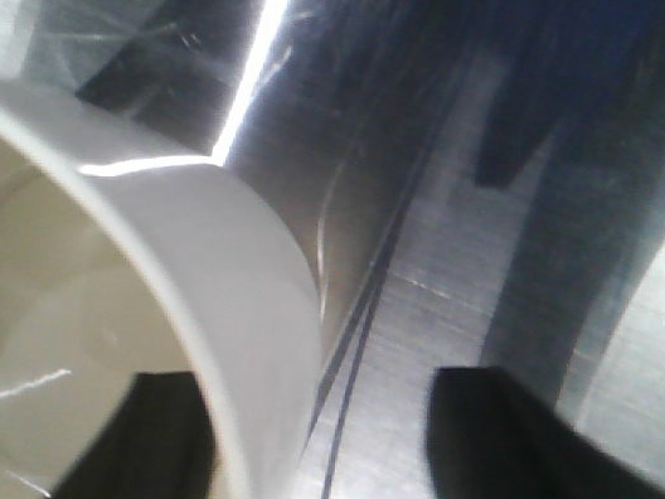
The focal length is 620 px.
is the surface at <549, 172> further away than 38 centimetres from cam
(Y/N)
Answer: N.
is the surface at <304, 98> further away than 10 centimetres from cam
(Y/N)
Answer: Y.
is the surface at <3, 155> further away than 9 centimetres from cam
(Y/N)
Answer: Y.
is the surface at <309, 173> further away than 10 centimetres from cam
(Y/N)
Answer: Y.
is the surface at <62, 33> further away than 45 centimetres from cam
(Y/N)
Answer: N.
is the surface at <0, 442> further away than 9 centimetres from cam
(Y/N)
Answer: Y.
